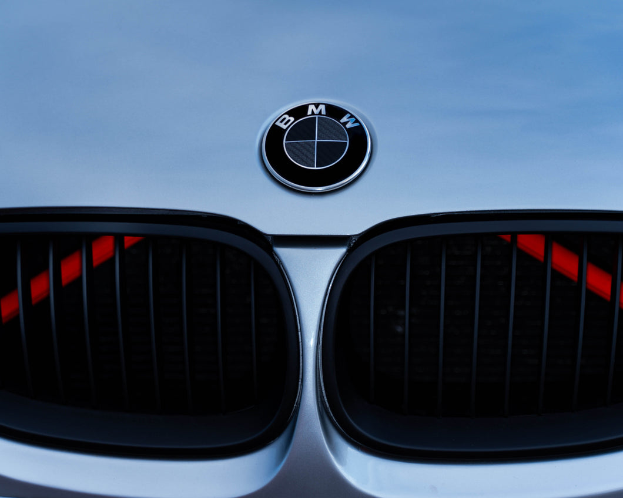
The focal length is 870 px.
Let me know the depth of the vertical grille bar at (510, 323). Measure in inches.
25.9
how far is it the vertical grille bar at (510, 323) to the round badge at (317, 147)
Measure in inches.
7.8
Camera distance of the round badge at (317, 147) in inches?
26.2
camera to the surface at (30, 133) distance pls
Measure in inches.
26.2
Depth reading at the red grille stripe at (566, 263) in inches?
27.1
